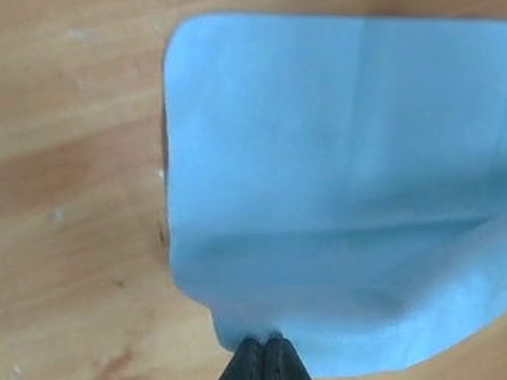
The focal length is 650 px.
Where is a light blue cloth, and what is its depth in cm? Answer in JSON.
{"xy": [376, 210], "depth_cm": 20.3}
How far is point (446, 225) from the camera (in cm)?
21.3
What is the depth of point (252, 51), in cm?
17.1
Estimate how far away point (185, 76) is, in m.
0.167
